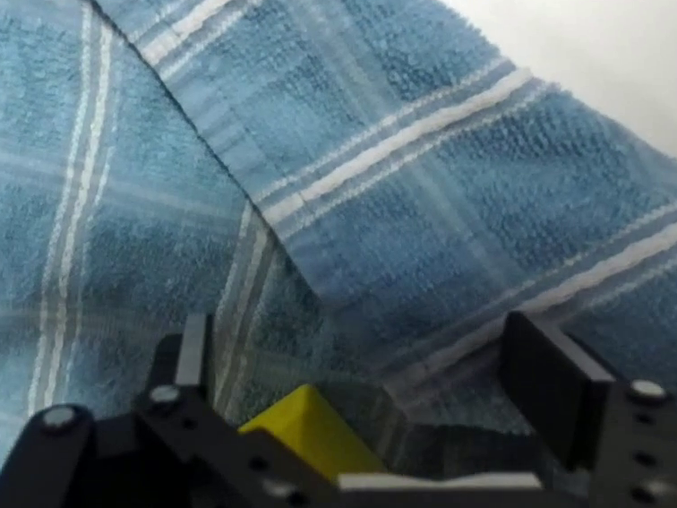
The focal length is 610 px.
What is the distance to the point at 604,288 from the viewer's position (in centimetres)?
18.5

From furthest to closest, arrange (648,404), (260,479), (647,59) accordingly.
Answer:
(647,59)
(648,404)
(260,479)

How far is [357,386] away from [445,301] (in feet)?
0.148

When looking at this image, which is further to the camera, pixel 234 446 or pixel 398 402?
pixel 398 402

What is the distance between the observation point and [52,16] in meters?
0.175

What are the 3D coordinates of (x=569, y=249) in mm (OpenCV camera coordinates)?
(63, -1, 184)

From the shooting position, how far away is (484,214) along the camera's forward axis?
18.4cm

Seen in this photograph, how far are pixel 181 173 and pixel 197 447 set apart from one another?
109 mm

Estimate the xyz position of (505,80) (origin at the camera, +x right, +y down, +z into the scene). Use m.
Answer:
(0.044, -0.047, 0.175)

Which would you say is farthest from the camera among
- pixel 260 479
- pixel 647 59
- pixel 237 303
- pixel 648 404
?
pixel 237 303

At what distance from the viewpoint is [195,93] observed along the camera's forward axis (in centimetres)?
17.9

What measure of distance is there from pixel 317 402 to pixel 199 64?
0.373ft

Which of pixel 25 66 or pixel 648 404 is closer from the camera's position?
pixel 648 404

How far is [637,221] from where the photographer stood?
7.20 inches

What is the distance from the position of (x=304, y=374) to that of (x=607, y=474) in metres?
0.122

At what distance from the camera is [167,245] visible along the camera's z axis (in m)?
0.193

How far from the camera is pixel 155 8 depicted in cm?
17.3

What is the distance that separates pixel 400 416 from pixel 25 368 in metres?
0.134

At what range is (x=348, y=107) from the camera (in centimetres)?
18.2

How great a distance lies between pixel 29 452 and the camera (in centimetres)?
9.6

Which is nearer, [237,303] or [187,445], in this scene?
[187,445]

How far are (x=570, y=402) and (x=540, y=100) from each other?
81 mm

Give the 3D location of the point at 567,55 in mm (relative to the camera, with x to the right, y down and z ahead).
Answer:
(60, -53, 177)
